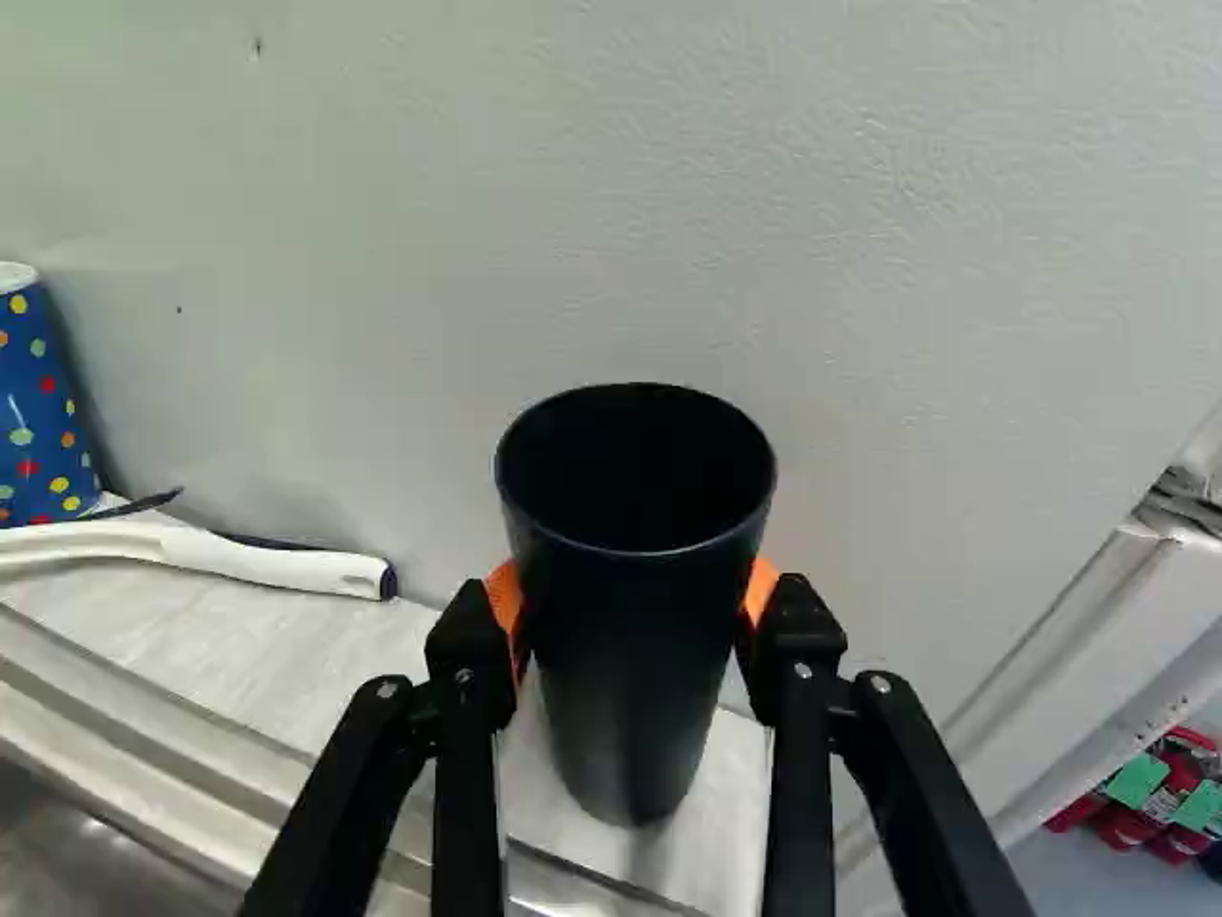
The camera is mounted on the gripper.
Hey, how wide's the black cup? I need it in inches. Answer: 2.5 inches, roughly.
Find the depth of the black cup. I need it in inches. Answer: 6.4 inches, roughly.
